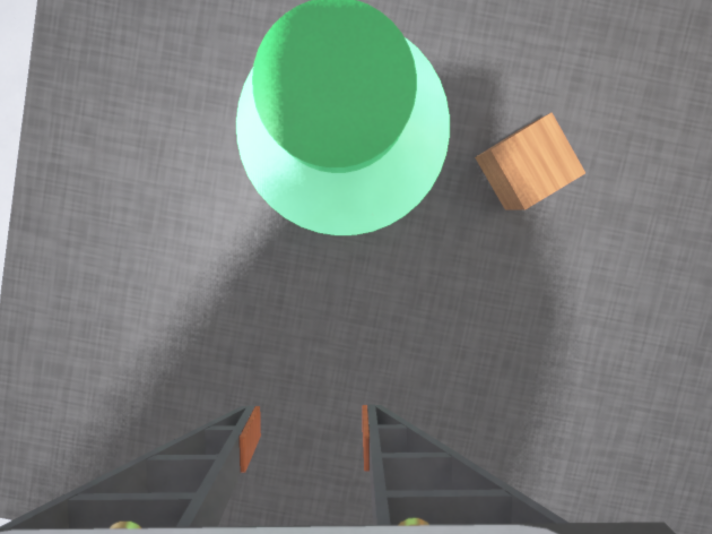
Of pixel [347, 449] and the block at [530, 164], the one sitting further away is pixel [347, 449].
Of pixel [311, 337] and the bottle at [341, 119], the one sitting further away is pixel [311, 337].
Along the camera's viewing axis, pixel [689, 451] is 26.9 cm out.
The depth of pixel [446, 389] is 26.6 cm.
